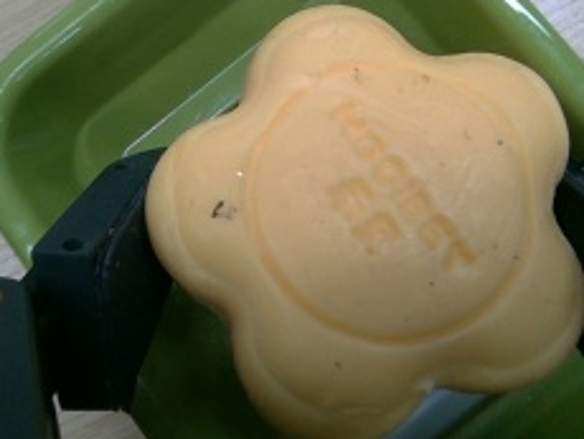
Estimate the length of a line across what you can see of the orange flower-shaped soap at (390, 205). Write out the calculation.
Physical size ~ 5.7 cm
Edge pixels: (180, 282), (567, 142)
Apparent size = sqrt((567 - 180)**2 + (282 - 142)**2) = 412 px
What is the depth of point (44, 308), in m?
0.07
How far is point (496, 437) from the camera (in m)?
0.12
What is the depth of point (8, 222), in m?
0.10
